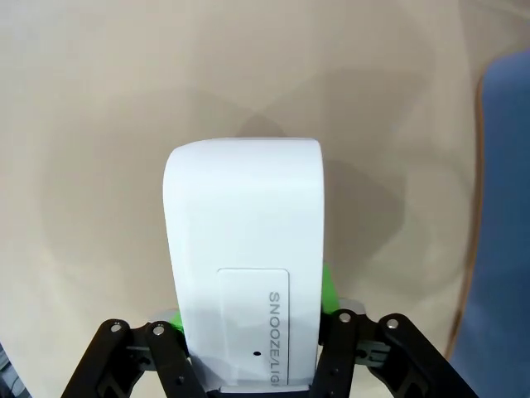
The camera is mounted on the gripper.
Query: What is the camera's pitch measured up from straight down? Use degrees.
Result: 14
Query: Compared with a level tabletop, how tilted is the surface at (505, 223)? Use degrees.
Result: 86
